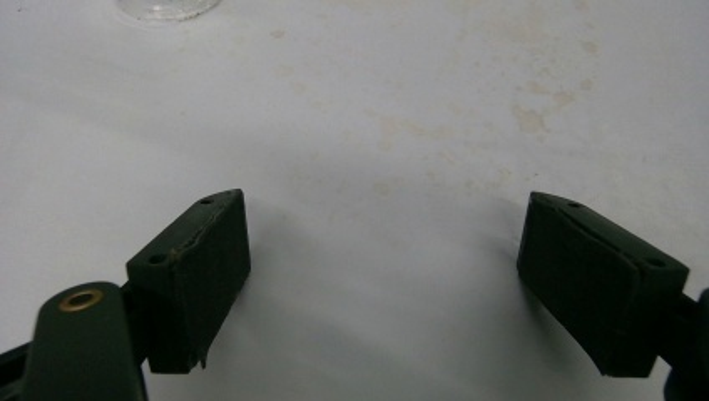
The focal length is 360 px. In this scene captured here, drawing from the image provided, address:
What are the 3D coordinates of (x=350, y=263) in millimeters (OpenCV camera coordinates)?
(-1, 18, 103)

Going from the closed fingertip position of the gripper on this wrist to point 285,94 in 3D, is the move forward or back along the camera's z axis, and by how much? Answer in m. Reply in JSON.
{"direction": "forward", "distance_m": 0.020}

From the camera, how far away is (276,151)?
0.121 metres

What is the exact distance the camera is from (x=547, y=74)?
13.8cm

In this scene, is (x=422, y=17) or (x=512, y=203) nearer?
(x=512, y=203)

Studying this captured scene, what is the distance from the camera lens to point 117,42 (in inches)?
5.68

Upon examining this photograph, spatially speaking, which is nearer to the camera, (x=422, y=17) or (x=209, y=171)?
(x=209, y=171)

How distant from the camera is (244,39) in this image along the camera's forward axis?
0.146m

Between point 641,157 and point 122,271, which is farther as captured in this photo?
point 641,157

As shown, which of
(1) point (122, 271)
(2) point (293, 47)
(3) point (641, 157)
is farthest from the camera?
(2) point (293, 47)

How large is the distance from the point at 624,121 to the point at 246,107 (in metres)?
0.134

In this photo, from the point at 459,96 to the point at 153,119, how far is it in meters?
0.109

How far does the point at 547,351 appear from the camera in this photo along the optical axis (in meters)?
0.093

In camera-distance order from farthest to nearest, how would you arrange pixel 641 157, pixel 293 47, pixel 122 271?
1. pixel 293 47
2. pixel 641 157
3. pixel 122 271

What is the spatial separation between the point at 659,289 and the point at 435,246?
0.054 m

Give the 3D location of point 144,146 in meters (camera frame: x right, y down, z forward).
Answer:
(-0.070, -0.018, 0.121)

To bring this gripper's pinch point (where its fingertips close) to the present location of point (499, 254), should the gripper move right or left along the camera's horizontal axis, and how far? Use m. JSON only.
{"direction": "right", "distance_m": 0.033}

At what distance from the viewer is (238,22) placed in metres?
0.150

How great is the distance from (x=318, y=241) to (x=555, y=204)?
0.062m

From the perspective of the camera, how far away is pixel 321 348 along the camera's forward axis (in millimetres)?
93

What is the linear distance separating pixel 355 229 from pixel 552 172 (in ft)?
0.221

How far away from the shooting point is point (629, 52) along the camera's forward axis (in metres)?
0.145

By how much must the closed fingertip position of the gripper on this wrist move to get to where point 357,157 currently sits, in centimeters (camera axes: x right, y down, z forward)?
(-0.8, -2.0, 0.8)

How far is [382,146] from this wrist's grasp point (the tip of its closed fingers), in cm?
2.7

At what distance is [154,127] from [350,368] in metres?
0.101

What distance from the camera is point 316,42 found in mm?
145

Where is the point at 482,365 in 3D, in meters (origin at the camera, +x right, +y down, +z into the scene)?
(0.032, 0.042, 0.091)
